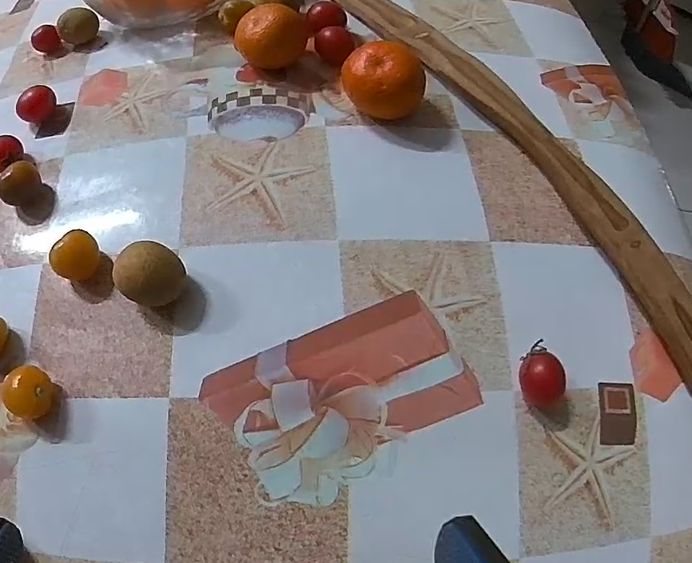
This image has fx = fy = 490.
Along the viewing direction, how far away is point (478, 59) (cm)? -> 24.9
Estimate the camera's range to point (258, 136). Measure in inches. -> 8.9
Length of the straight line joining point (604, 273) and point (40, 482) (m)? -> 0.261
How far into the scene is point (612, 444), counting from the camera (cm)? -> 17.6
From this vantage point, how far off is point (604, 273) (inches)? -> 8.2
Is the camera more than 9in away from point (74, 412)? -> no
